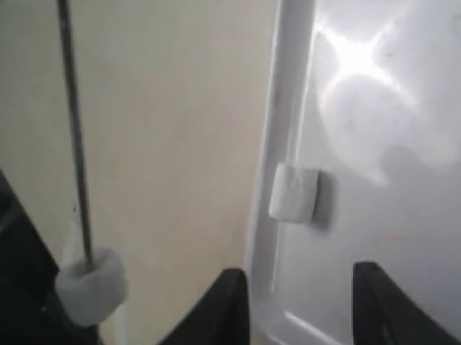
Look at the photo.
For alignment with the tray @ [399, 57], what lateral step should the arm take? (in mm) 41 right
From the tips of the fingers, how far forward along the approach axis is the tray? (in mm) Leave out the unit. 93
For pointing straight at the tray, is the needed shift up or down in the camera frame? up
